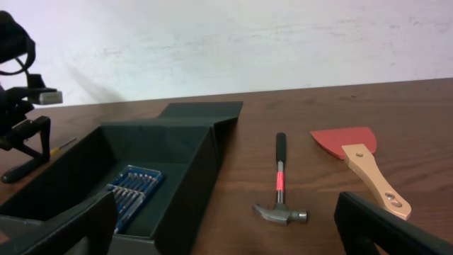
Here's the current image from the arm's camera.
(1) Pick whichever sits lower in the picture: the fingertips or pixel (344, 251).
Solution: pixel (344, 251)
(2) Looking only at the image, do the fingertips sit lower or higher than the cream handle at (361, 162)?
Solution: lower
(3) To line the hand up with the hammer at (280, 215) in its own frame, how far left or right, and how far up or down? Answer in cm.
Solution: 6.5 cm to the right, 13.5 cm down
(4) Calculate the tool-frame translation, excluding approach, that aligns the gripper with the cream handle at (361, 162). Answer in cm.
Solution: 18.8 cm to the right, 10.5 cm down
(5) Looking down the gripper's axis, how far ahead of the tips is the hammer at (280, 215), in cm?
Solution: 12.9 cm
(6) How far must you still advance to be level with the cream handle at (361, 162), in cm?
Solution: 19.6 cm
